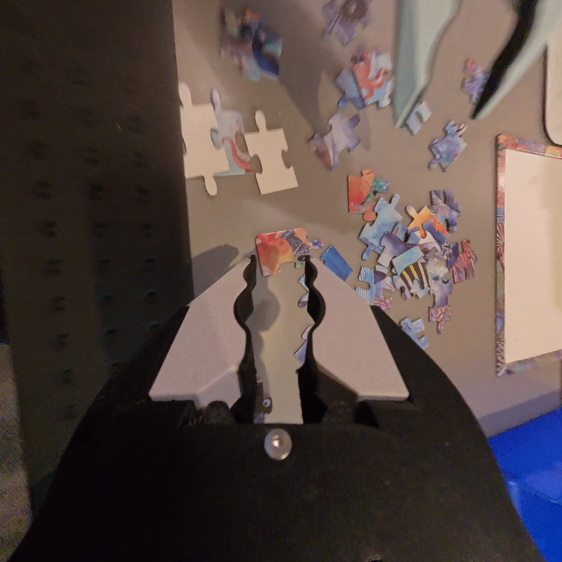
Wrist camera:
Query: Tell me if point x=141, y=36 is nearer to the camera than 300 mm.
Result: Yes.
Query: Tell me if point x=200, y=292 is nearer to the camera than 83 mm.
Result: No.
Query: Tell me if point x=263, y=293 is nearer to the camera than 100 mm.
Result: No.
